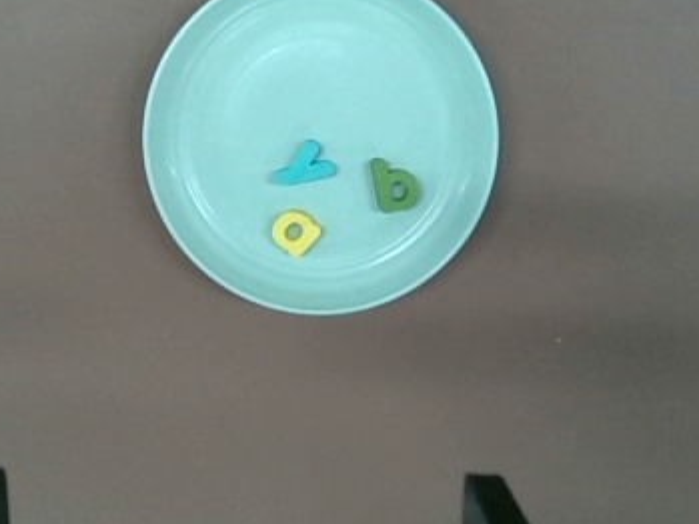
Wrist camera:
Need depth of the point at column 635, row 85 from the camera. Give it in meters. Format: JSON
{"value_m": 0.452}
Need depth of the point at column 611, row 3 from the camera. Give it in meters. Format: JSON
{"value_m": 0.438}
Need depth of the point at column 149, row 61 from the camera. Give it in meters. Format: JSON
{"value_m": 0.440}
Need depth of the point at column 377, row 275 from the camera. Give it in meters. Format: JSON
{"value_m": 0.465}
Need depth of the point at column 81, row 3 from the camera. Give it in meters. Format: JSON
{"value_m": 0.429}
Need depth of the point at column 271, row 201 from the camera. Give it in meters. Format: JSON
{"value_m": 0.459}
